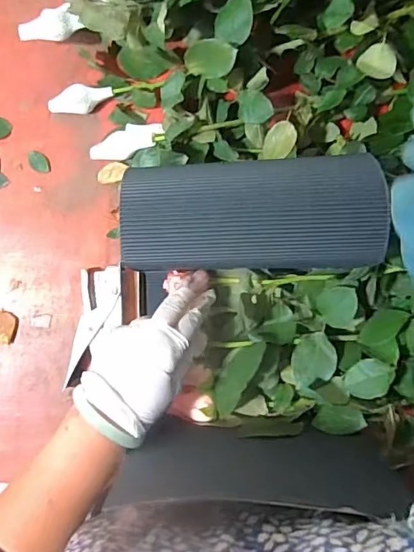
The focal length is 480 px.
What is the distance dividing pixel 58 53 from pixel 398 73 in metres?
0.418

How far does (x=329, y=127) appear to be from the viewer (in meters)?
0.573

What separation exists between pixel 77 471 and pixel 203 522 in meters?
0.108

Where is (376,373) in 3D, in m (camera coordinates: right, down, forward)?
(0.158, 0.088, 0.486)

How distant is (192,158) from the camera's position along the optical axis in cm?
55.4

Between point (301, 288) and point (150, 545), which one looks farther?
point (301, 288)

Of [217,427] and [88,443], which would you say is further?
[217,427]

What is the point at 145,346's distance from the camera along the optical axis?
1.446 ft

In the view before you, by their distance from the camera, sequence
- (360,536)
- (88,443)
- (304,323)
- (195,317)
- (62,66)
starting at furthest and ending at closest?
(62,66) > (304,323) > (195,317) > (88,443) > (360,536)

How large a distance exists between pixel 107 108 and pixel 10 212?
179 millimetres

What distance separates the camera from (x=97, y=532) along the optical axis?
14.31 inches

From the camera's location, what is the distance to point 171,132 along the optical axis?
532mm

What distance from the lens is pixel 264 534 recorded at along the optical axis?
1.128ft

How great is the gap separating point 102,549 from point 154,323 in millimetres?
177

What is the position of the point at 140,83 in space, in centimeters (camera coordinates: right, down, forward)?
(-8.3, -23.8, 56.4)

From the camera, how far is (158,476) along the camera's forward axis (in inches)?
19.59

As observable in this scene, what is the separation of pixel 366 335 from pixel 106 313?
10.99 inches

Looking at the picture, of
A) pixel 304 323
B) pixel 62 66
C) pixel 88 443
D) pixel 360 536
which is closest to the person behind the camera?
pixel 360 536

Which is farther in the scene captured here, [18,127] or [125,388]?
[18,127]

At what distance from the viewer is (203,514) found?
15.24 inches

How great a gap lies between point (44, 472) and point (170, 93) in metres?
0.395

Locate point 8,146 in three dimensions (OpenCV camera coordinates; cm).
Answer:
(-25.2, -16.4, 57.6)

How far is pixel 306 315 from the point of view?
1.678ft
